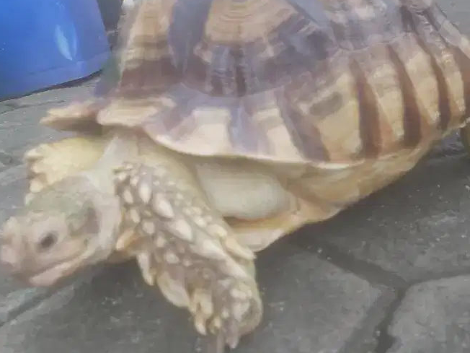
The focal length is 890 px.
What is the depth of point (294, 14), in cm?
67.6
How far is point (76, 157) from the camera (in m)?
0.706
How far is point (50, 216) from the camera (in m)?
0.596
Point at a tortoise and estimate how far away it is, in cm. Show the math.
Pixel: (253, 120)
Opposite edges: (3, 257), (443, 16)
Span in pixels = sqrt((443 - 3)^2 + (257 - 16)^2) = 502 px
Actual span ≈ 38.0 cm
Distance from the camera = focal length * actual span / span in pixels = 890 * 38.0 / 502 = 67.4 cm
